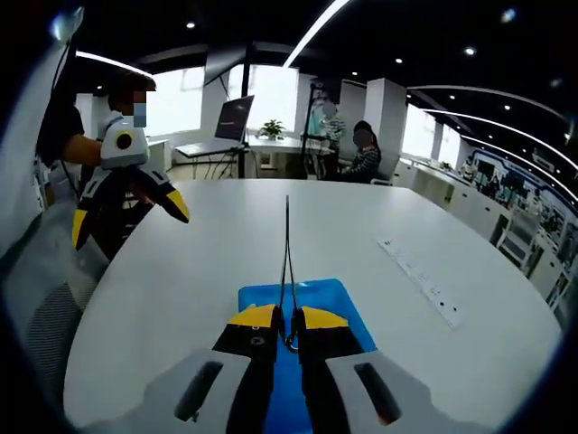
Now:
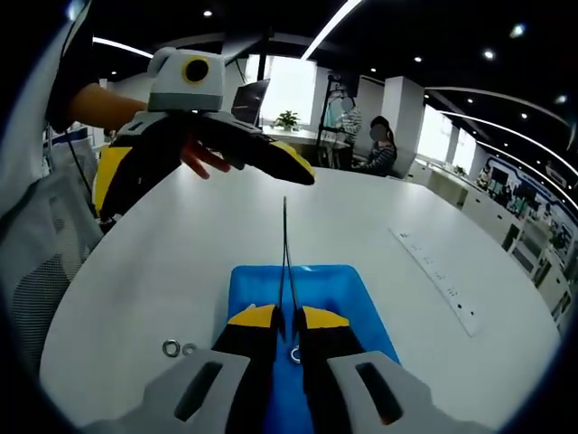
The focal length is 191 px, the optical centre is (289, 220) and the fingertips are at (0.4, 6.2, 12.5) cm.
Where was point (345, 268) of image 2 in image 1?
[332, 281]
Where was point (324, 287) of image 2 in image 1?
[315, 298]
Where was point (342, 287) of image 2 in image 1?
[330, 299]
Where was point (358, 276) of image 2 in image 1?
[344, 288]
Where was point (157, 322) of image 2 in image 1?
[173, 340]
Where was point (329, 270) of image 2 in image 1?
[318, 285]
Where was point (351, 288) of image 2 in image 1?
[338, 299]
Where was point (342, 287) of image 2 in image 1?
[330, 298]
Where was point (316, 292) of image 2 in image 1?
[309, 302]
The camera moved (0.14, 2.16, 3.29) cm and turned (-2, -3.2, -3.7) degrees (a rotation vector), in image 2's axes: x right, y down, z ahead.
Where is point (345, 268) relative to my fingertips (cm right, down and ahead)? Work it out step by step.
In image 1: (332, 281)
Lens distortion: too large to triangulate
Estimated depth ≈ 18.4 cm
Right of the camera ≈ 5.6 cm
Down from the camera ≈ 4.8 cm
Offset = (right, down, depth) - fingertips = (5.6, 4.8, 18.4) - (0.4, 6.2, 12.5) = (5.2, -1.4, 5.9) cm
Between the fingers? no
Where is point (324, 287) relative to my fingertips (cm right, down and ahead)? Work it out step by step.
In image 1: (315, 298)
Lens distortion: small
Without the rotation = (315, 298) rotated by (2, 3.2, 3.7) degrees = (321, 293)
Parallax in y = 293 - 287 = 6 px, too small to triangulate
Estimated depth ≈ 19.1 cm
Right of the camera ≈ 3.7 cm
Down from the camera ≈ 7.0 cm
Offset = (right, down, depth) - fingertips = (3.7, 7.0, 19.1) - (0.4, 6.2, 12.5) = (3.3, 0.8, 6.6) cm
Between the fingers? no
